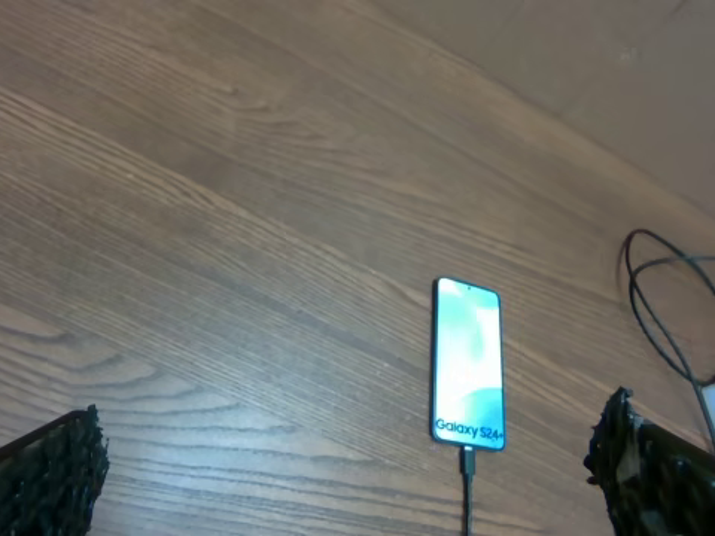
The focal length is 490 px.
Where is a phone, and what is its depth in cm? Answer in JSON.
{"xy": [468, 416], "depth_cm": 43.2}
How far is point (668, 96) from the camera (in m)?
0.626
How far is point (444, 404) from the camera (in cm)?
42.9
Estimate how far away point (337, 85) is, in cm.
54.0
